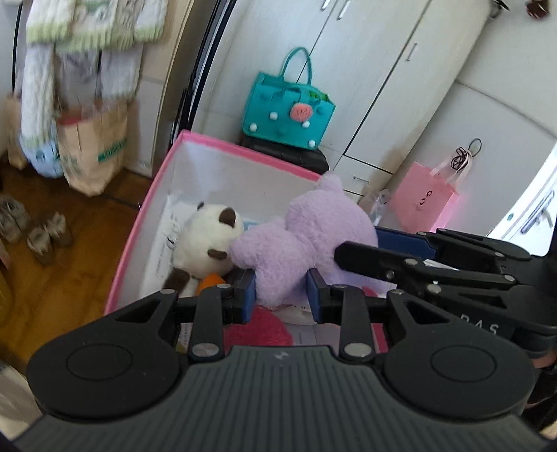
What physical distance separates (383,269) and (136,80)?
1182 millimetres

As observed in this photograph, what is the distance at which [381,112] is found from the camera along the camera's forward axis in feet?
3.47

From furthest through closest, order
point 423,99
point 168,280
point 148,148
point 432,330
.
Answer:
point 148,148
point 423,99
point 168,280
point 432,330

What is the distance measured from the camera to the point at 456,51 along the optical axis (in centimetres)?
83.3

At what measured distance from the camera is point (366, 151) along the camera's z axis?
3.930 feet

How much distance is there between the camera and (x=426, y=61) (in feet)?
2.88

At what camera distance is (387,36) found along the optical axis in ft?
2.65

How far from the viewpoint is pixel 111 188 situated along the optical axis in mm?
1089

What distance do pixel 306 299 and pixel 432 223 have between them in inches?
37.59

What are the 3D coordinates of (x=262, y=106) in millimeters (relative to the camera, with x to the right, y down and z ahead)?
(-61, -358, 810)

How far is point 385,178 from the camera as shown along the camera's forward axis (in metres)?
1.33

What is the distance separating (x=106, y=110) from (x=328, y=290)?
1.04m

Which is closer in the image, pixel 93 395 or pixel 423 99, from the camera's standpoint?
pixel 93 395

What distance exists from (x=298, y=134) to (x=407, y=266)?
33.50 inches

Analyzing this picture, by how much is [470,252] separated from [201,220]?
234 millimetres

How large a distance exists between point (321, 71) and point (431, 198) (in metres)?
0.68

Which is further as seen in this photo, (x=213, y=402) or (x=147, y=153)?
(x=147, y=153)

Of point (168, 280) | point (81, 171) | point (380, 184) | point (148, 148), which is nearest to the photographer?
point (168, 280)

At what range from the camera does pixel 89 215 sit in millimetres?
946

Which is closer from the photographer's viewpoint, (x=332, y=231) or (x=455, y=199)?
(x=332, y=231)

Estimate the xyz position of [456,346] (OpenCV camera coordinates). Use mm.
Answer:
(48, 36, 52)

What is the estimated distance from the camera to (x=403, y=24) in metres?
0.77

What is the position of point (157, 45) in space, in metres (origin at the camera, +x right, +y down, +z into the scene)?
(-0.511, -0.703, 0.824)
